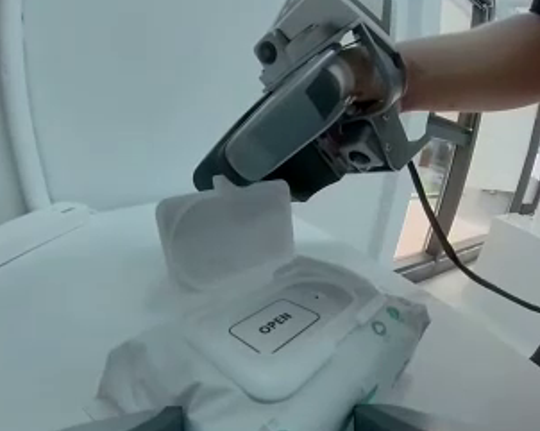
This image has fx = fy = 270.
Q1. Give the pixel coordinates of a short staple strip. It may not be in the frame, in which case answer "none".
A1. none

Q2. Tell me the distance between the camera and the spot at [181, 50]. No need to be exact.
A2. That's 460 mm.

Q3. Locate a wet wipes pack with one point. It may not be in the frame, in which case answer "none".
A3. [290, 415]

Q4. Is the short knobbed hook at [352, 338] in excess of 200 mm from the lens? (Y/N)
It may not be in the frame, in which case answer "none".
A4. none

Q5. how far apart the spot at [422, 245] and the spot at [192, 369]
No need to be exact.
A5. Around 2271 mm.

